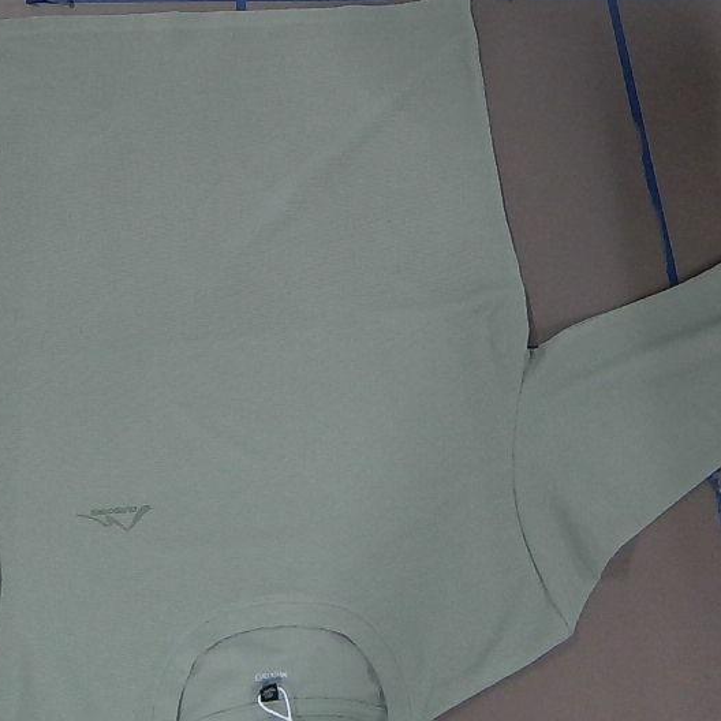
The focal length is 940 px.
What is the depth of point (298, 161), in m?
0.91
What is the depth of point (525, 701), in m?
0.73
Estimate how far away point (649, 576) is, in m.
0.77
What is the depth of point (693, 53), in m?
1.00
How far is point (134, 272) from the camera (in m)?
0.87
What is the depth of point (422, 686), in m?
0.72
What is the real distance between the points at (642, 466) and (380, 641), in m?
0.27
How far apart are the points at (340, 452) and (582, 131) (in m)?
0.42
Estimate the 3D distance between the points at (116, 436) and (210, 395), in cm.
8.6
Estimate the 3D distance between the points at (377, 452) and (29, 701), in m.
0.33
